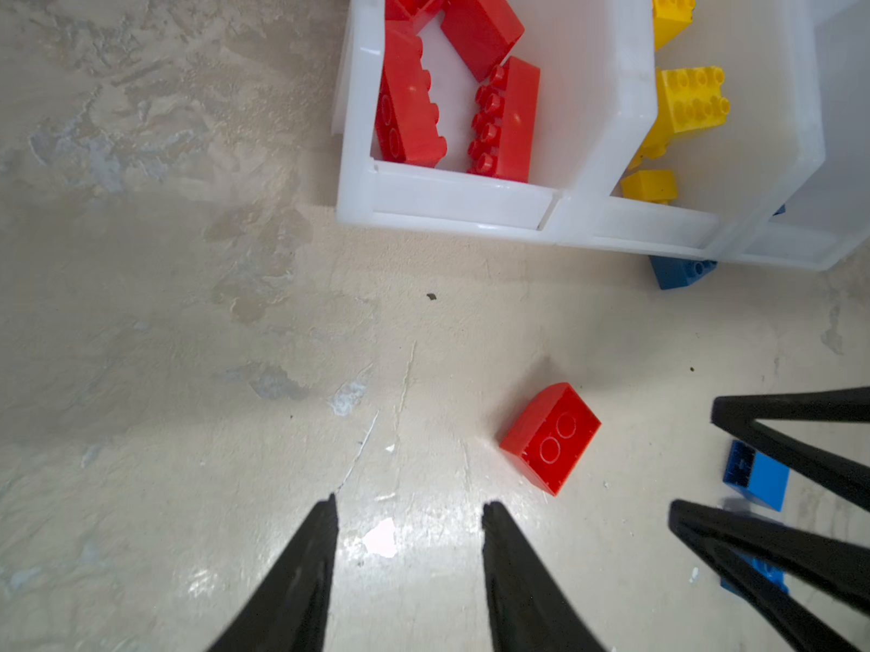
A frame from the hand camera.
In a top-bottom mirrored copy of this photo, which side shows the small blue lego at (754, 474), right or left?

right

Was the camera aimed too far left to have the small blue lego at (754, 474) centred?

yes

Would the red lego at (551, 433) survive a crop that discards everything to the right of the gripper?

no

